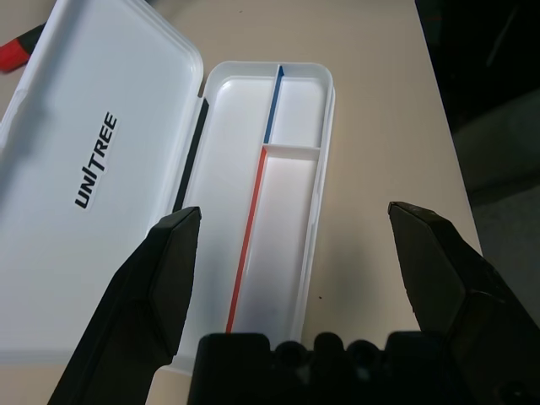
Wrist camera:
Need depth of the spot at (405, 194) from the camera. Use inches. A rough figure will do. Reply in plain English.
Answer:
Along the camera's viewing axis, the spot at (405, 194) is 8 in out.
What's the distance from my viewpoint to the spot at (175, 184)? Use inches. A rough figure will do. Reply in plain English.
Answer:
The camera is separated from the spot at (175, 184) by 8 in.
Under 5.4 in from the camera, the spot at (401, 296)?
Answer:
No.
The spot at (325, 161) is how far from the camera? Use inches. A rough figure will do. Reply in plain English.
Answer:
Along the camera's viewing axis, the spot at (325, 161) is 8 in out.
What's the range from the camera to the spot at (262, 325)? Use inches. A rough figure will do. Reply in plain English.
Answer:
The camera sees the spot at (262, 325) at a depth of 7 in.
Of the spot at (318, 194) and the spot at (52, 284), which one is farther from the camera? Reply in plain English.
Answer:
Given the spot at (52, 284) and the spot at (318, 194), the farther one from the lens is the spot at (318, 194).
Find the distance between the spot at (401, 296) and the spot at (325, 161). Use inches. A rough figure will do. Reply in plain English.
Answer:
Taking depth into account, the spot at (401, 296) and the spot at (325, 161) are 4 in apart.
